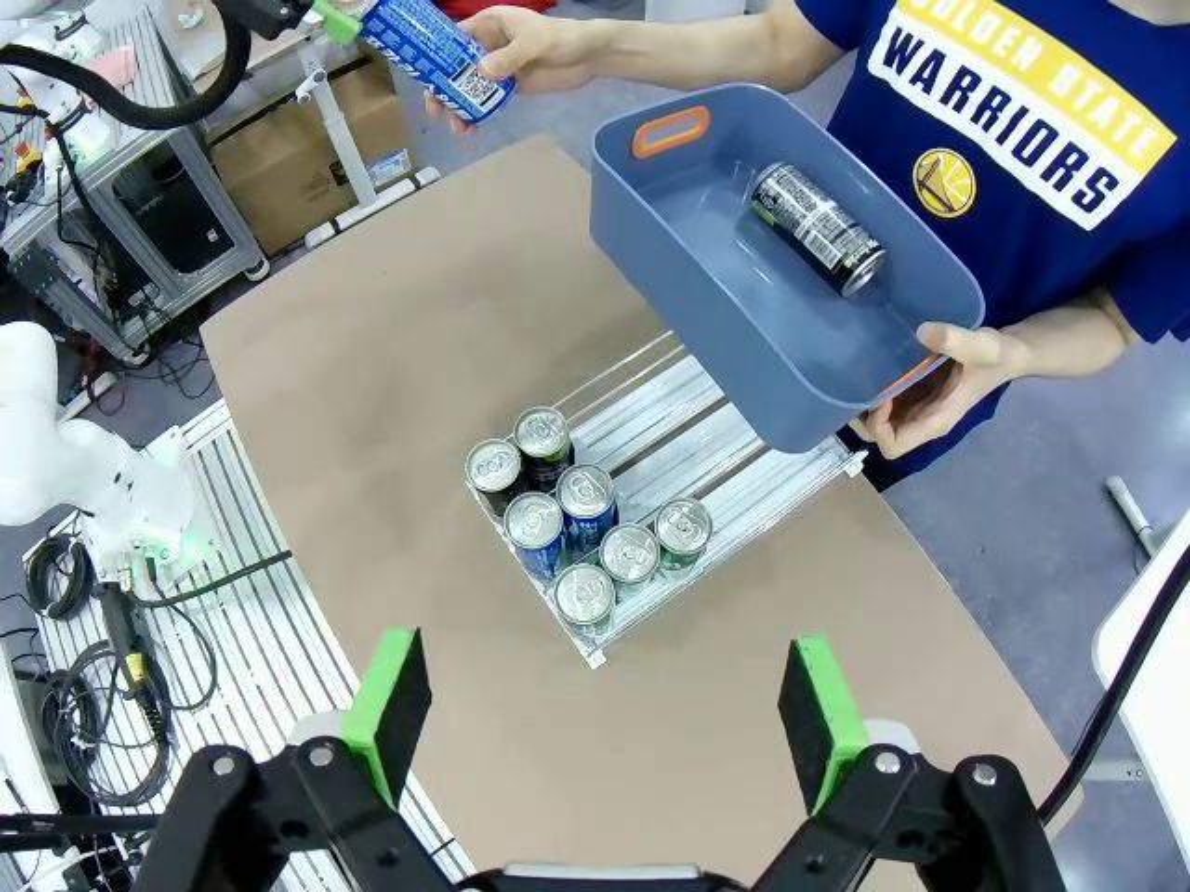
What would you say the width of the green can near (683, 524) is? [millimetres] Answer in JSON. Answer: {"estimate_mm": 51}
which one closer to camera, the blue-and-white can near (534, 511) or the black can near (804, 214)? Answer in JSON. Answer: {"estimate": "black can"}
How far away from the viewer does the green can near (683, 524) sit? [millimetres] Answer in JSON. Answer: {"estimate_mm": 576}
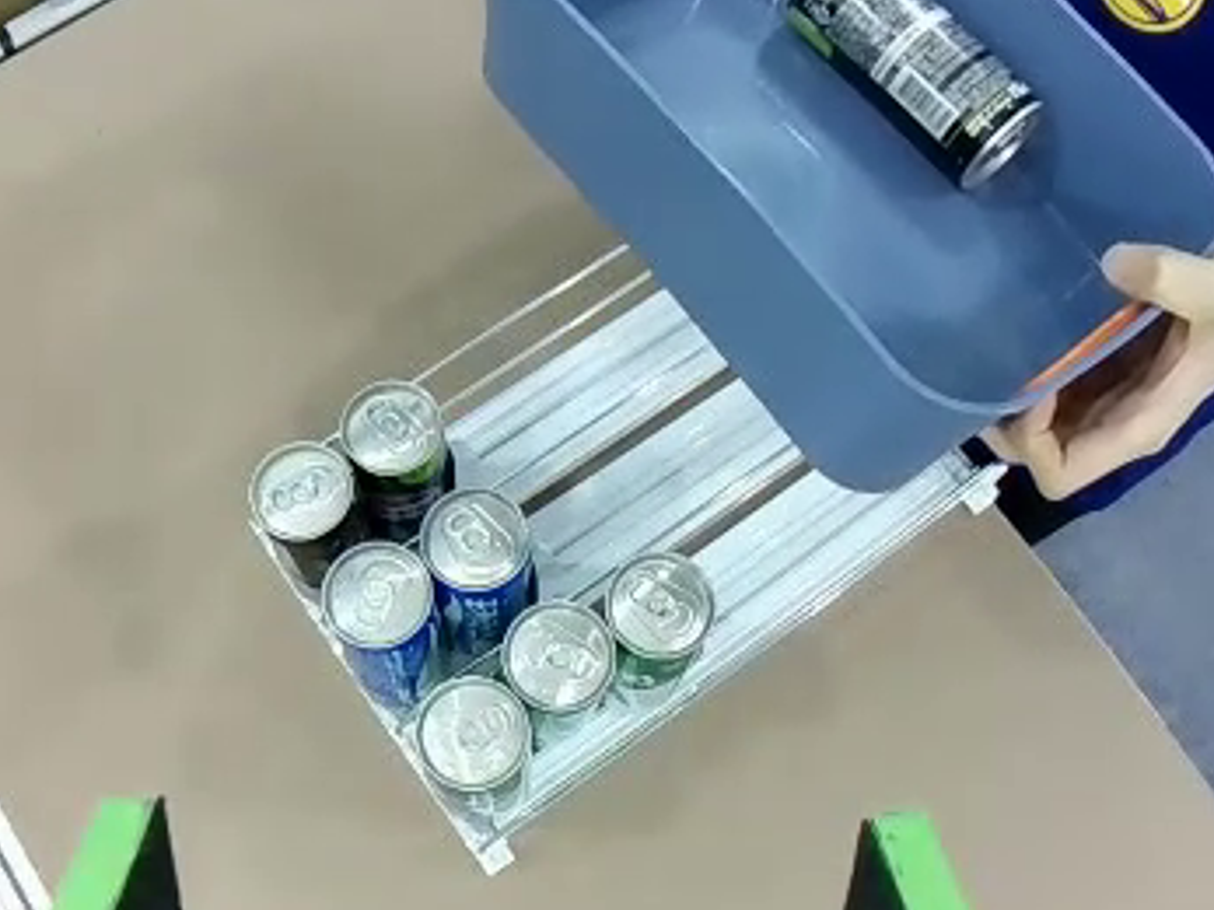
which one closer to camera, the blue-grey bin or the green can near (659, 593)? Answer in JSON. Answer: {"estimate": "blue-grey bin"}
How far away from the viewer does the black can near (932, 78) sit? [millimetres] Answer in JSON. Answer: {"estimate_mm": 482}
